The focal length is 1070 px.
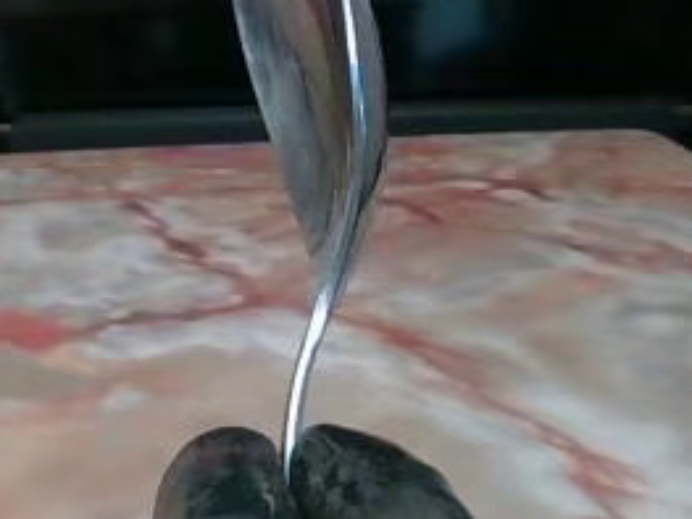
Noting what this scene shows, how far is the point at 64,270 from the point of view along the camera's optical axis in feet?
1.773

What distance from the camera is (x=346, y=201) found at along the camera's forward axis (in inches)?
4.48

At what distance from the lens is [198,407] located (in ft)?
1.296

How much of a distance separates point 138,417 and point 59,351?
0.249 feet

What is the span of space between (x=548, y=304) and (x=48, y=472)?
249 mm

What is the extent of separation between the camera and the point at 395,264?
54.7 cm

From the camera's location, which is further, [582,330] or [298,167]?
[582,330]

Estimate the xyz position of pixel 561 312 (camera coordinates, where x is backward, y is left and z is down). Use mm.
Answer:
(-491, -93, 25)

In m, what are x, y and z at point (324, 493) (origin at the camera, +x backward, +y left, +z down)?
(-0.083, 0.002, 0.018)

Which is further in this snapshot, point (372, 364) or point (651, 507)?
point (372, 364)

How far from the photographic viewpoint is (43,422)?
0.382 meters

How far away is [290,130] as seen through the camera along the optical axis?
0.131 meters

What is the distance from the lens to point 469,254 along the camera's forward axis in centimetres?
56.5

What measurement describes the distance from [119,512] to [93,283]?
8.54 inches

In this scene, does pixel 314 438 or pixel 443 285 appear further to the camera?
pixel 443 285

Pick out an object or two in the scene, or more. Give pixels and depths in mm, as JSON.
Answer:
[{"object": "spoon", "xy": [301, 56], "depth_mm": 126}]

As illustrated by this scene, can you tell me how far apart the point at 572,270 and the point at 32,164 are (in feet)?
1.393

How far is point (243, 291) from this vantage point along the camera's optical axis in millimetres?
510
